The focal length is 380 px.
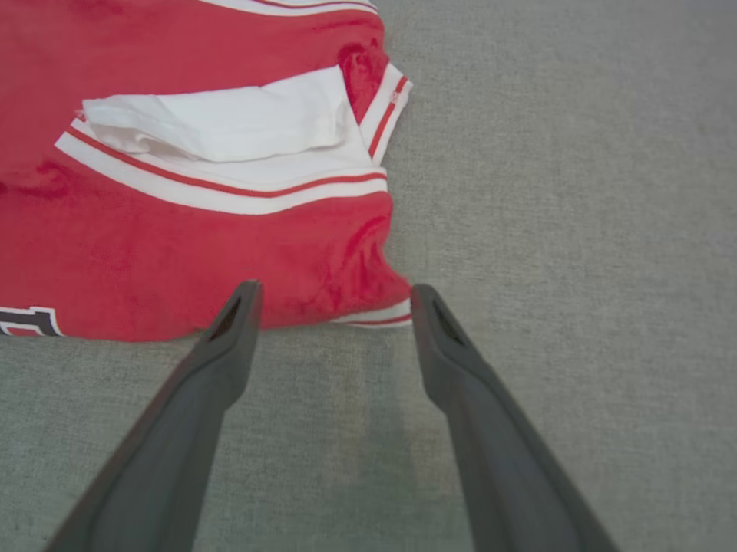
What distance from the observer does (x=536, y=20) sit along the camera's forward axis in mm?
233

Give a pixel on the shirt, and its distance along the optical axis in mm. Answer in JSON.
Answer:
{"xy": [81, 245], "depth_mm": 158}

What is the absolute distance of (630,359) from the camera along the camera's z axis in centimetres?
16.7

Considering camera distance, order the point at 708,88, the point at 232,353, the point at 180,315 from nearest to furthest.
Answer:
the point at 232,353, the point at 180,315, the point at 708,88

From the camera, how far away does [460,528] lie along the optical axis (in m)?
0.14

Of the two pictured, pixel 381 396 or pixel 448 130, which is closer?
pixel 381 396

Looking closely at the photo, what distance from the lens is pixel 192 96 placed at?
0.18 m

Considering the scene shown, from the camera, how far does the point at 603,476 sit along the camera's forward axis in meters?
0.15

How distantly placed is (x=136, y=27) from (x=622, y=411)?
1.039 feet

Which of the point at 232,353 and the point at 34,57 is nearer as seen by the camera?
the point at 232,353

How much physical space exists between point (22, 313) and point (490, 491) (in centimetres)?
18.5

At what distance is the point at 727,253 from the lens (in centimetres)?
18.7

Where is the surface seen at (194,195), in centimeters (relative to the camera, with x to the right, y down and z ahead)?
(-7.8, -3.6, 16.2)

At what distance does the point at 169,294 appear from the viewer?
15.2cm

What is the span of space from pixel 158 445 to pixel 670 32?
1.121 ft

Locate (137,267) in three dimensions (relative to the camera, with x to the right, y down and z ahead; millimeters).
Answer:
(-101, -4, 156)

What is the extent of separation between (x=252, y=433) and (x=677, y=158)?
248mm

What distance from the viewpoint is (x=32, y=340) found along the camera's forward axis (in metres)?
0.15
